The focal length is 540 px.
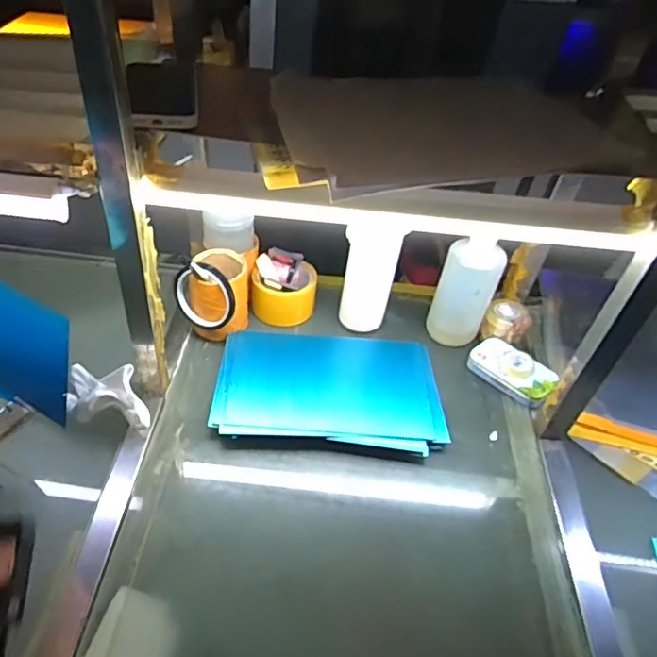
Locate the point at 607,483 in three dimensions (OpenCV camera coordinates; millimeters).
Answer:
(337, 194, 696)

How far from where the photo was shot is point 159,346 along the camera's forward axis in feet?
2.055

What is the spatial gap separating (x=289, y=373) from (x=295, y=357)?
1.18 inches

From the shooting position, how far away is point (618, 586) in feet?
1.883

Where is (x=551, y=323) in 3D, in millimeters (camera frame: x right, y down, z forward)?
(329, -2, 871)

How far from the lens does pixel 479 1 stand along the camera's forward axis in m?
1.755

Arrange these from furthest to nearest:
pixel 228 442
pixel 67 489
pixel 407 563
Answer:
pixel 67 489, pixel 228 442, pixel 407 563

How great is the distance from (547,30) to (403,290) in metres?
0.748

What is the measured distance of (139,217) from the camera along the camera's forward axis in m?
0.518

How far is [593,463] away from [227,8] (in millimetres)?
1364

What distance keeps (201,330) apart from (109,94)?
0.381 m

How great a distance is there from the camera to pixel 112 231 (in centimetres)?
51.6

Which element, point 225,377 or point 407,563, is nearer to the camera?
point 407,563

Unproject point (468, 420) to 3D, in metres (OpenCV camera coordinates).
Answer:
(0.178, 0.123, 0.723)

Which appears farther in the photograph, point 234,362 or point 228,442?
point 234,362

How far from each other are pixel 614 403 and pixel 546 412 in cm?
13.3

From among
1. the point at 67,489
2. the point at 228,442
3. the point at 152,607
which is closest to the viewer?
the point at 152,607

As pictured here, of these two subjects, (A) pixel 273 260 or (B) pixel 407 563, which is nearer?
(B) pixel 407 563

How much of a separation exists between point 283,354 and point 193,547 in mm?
291

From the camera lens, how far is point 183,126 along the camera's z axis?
1.717 feet

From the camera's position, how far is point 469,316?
785mm

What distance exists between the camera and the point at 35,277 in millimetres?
928

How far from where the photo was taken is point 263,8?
1367mm
